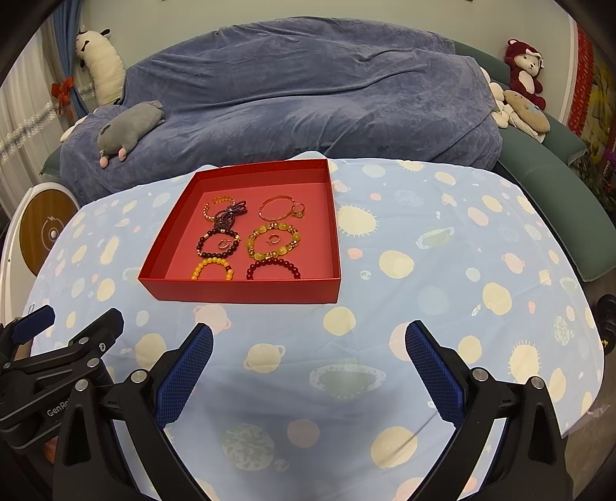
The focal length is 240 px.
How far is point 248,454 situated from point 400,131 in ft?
3.31

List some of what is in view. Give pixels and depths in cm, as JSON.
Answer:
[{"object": "shallow red box", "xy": [246, 292], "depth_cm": 24.7}, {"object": "tablecloth", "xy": [442, 270], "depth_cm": 28.2}]

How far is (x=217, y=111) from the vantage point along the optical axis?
961mm

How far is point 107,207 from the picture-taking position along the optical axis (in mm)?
443

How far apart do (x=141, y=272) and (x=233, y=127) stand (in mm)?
760

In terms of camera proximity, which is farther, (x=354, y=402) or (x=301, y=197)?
(x=301, y=197)

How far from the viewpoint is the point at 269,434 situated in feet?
0.58

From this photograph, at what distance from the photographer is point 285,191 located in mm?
399

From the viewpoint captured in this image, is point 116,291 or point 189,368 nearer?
point 189,368

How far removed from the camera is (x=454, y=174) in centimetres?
43.6

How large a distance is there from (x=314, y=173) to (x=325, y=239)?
141 millimetres

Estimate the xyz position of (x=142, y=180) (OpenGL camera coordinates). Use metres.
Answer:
(-0.729, 0.344, -0.815)

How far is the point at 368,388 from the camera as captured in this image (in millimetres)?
203

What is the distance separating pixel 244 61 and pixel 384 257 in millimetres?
1245

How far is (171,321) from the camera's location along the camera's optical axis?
0.25m

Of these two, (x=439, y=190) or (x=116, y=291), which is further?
(x=439, y=190)

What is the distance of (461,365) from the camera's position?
0.234 feet

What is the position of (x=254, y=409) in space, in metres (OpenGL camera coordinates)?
(-0.053, -0.145, -0.194)
